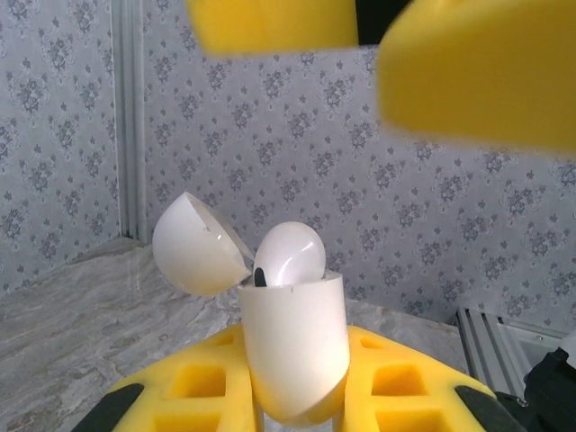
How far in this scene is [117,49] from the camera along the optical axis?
677 millimetres

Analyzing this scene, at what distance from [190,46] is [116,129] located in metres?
0.23

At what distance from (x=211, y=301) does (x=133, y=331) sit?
0.13 m

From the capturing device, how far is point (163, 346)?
1.595ft

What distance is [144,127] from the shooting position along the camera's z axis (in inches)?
29.41

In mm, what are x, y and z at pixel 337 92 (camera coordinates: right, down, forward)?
(90, -218, 620)

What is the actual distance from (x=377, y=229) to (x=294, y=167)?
7.76 inches

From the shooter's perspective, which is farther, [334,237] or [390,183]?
[334,237]

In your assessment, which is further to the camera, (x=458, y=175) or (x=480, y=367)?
(x=458, y=175)

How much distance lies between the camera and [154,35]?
2.228 feet

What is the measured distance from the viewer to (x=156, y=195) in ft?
2.61

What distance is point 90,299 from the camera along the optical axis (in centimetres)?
55.9

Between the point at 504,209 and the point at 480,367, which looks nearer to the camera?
the point at 480,367

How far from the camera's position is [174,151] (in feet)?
2.45

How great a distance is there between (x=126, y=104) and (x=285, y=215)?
15.60 inches

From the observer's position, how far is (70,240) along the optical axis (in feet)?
2.21

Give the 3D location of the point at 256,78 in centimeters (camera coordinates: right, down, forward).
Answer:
(-5.4, -25.4, 65.1)
